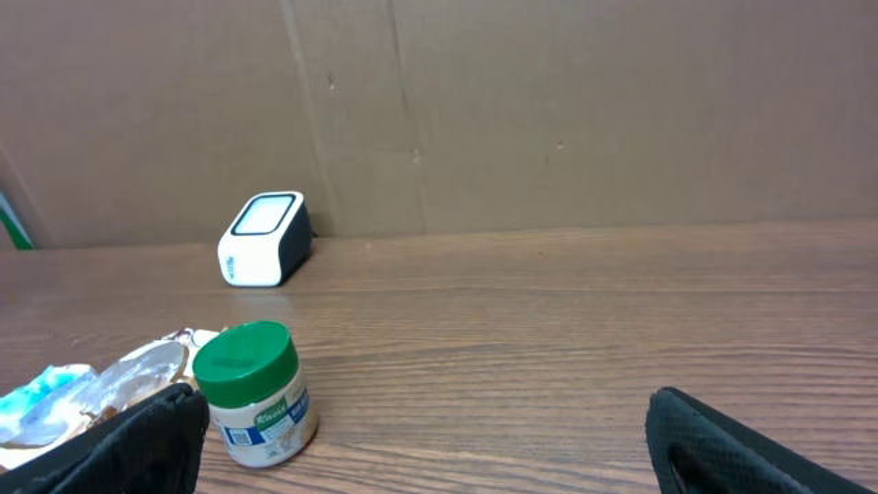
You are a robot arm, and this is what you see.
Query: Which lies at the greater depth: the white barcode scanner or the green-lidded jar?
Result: the white barcode scanner
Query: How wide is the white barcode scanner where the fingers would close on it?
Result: 11.5 cm
